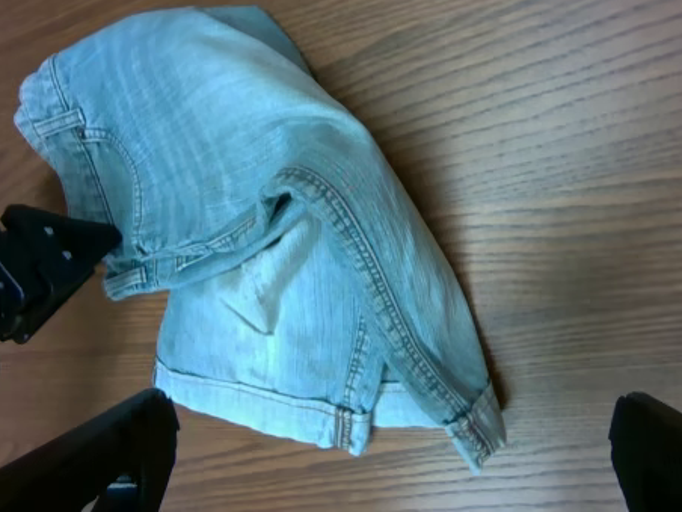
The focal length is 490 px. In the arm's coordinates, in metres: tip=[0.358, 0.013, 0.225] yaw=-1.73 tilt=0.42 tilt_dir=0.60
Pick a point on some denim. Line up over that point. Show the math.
Denim: at (207, 154)
Where the gripper would land: (501, 248)
Error right in the image ≈ -0.196 m
Error up in the image ≈ 0.061 m
Image right, in the arm's axes = (cos(yaw), sin(yaw)) = (cos(-1.73), sin(-1.73)) = (-0.159, -0.987)
Image up, in the arm's axes = (-sin(yaw), cos(yaw)) = (0.987, -0.159)
Move = error right * image right + error up * image up = -0.196 * (-0.159, -0.987) + 0.061 * (0.987, -0.159) = (0.091, 0.184) m
New position = tip + move = (0.358, 0.013) + (0.091, 0.184) = (0.449, 0.197) m
Length of the move = sqrt(0.091^2 + 0.184^2) = 0.205 m
Lined up before the move (within 0.02 m)? 0.205 >= 0.02, so no
